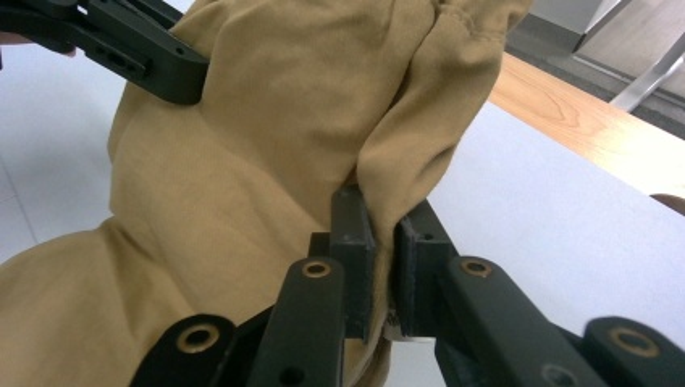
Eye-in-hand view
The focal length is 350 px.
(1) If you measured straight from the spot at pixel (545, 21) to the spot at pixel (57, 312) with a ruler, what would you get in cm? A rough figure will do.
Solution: 177 centimetres
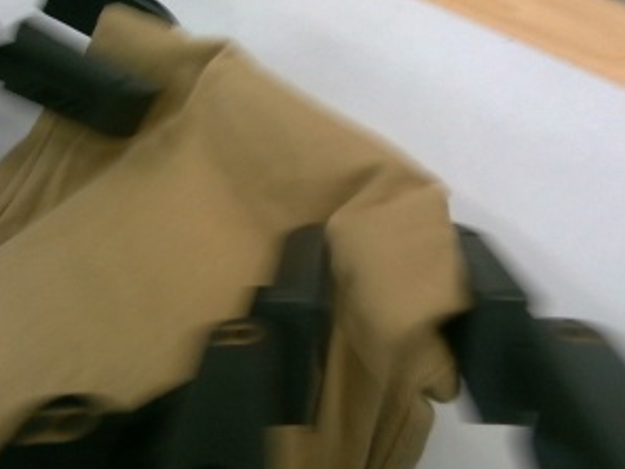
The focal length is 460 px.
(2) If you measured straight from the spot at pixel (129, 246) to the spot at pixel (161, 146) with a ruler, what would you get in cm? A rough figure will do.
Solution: 4 centimetres
